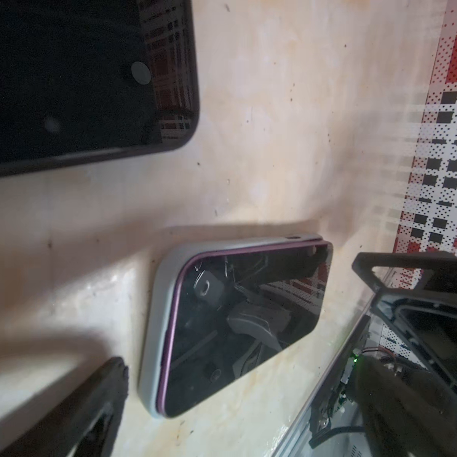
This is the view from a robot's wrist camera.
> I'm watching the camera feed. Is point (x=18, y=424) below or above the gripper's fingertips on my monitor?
below
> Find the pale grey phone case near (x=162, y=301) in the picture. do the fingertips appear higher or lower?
lower
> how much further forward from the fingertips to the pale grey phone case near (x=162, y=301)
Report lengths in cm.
1.6 centimeters
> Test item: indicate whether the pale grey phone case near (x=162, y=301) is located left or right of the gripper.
left
